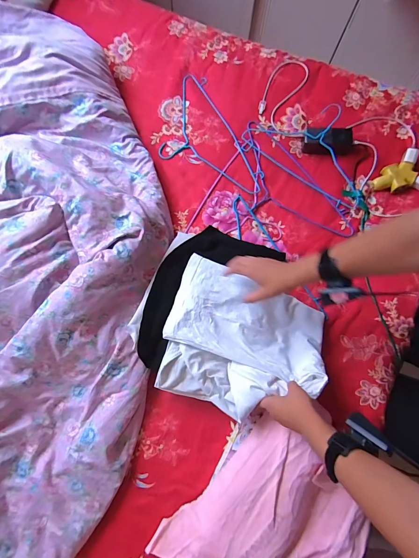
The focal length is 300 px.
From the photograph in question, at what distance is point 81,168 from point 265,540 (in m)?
0.93

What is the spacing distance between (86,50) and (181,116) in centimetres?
29.3

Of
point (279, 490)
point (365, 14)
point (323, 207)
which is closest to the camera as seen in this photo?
point (279, 490)

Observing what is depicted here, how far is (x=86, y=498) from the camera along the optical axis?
658 millimetres

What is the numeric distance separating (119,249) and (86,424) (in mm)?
401

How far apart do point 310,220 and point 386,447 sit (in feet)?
1.82

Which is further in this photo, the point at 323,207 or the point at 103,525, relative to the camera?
the point at 323,207

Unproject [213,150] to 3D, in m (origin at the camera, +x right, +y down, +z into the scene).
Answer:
(0.010, -0.373, 0.869)

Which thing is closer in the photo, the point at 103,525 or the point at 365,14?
the point at 103,525

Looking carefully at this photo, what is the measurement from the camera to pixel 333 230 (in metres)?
0.80

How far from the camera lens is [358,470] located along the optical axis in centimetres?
41.2

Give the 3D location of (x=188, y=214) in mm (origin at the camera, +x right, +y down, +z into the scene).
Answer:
(-58, -176, 822)

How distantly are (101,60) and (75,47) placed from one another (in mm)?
66

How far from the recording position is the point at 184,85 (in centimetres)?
90.0

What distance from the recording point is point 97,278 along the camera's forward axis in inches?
25.27

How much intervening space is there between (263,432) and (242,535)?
196 millimetres

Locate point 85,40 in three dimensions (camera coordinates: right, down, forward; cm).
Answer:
(-33.8, -65.2, 82.1)

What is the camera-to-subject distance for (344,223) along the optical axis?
808 millimetres

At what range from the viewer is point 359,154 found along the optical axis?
83.4 cm

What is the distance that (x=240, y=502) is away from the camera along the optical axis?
623 millimetres

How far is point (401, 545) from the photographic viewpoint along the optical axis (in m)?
0.34

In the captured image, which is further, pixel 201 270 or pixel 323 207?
pixel 323 207

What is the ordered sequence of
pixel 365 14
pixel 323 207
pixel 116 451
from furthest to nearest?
1. pixel 365 14
2. pixel 323 207
3. pixel 116 451
